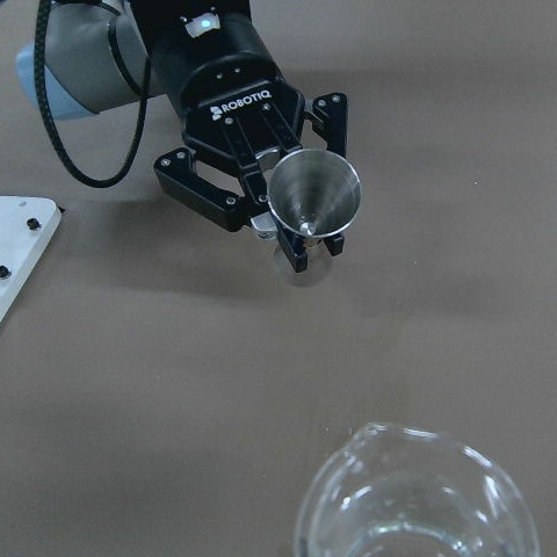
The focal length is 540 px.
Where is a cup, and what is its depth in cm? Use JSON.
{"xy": [403, 492], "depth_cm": 37.9}
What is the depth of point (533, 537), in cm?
36.0
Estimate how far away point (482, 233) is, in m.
0.52
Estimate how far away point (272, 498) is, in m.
0.38
